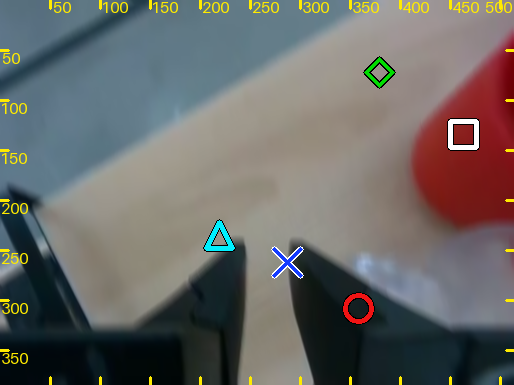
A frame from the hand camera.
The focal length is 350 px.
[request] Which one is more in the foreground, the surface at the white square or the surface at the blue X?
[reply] The surface at the white square is nearer the lens.
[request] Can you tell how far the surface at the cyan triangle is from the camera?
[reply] The depth is 21.7 centimeters.
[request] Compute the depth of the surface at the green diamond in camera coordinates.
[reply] The depth is 25.1 centimeters.
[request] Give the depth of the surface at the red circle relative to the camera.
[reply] 6.5 centimeters from the camera.
